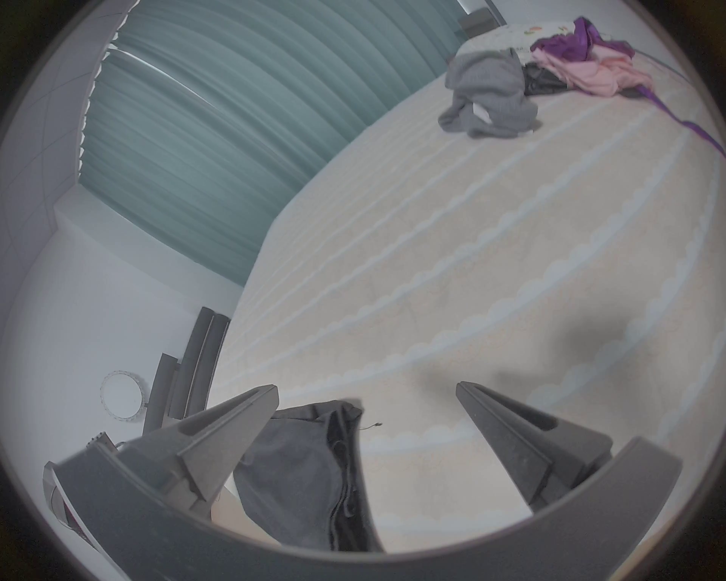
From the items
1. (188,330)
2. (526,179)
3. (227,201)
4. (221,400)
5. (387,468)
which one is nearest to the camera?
(387,468)

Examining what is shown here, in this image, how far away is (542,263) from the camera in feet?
0.428

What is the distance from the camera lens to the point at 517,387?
0.110 meters

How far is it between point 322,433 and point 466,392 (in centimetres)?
16.6

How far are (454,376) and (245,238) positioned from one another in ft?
6.931

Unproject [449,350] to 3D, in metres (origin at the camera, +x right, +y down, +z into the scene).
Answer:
(0.075, 0.051, 0.159)

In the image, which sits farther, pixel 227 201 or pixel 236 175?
pixel 227 201

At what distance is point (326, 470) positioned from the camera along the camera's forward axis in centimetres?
15.9

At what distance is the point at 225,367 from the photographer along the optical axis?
56.6 cm

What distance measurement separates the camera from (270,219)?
5.329 feet

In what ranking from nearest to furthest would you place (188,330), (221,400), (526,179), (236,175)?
(526,179), (221,400), (236,175), (188,330)

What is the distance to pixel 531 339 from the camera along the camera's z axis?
0.117m

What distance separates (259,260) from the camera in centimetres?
95.7

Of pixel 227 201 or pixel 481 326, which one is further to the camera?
pixel 227 201

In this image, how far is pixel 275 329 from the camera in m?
0.409

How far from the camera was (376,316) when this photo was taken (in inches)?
9.16

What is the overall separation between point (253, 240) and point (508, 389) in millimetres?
2135

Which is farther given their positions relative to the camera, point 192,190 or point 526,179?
point 192,190

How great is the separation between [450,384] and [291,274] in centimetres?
44.7

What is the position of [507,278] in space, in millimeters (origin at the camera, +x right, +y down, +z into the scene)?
(126, -11, 148)

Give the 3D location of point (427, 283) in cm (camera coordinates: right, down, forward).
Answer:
(6.9, -0.8, 20.5)

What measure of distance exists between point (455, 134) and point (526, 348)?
0.390 metres

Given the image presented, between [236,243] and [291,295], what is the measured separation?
1.832 meters
